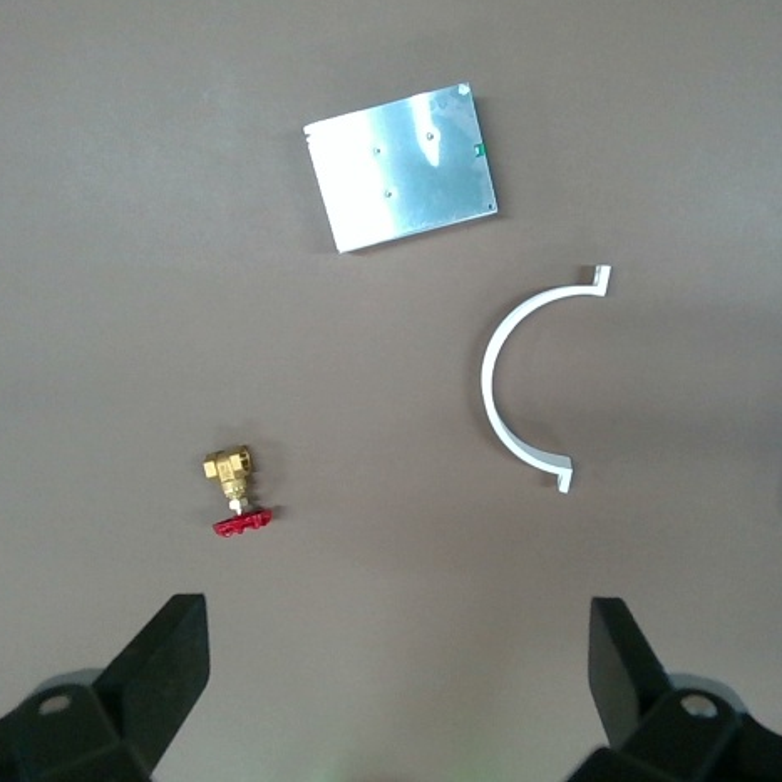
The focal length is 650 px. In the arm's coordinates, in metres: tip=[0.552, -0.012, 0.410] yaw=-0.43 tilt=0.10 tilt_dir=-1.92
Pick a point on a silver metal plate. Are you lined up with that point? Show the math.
Silver metal plate: at (402, 169)
Going straight down, the gripper lands at: (423, 367)
Gap right in the picture: about -0.011 m
Gap up in the picture: about 0.162 m
Picture right, in the arm's axes = (cos(yaw), sin(yaw)) = (cos(-0.43), sin(-0.43)) = (0.909, -0.417)
Picture up, in the arm's axes = (-sin(yaw), cos(yaw)) = (0.417, 0.909)
Move = gap right * picture right + gap up * picture up = -0.011 * (0.909, -0.417) + 0.162 * (0.417, 0.909) = (0.058, 0.152) m
Target = tip + move = (0.552, -0.012) + (0.058, 0.152) = (0.610, 0.140) m
Distance to move = sqrt(0.058^2 + 0.152^2) = 0.163 m
Lined up (within 0.02 m)? 0.163 >= 0.02, so no
